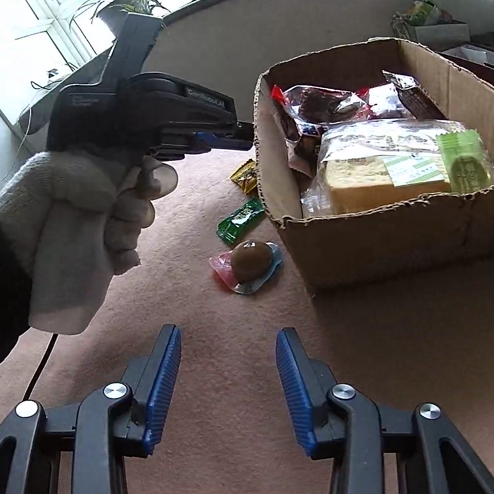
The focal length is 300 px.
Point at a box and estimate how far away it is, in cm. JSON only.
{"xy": [424, 232], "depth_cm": 10.2}
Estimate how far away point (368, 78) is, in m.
0.260
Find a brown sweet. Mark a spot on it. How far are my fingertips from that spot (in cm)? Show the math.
Where the fingertips would meet: at (227, 341), depth ~ 12.9 cm
Brown sweet: at (251, 256), depth ~ 18.3 cm
Forward = object depth - fingertip depth = 18.3 - 12.9 = 5.4 cm
Right of the fingertips ~ 1.5 cm
Down from the fingertips ~ -3.7 cm
Straight-line distance = sqrt(forward**2 + right**2 + down**2) = sqrt(5.4**2 + 1.5**2 + (-3.7)**2) = 6.7 cm
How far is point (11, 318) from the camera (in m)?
0.146
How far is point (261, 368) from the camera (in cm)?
14.9
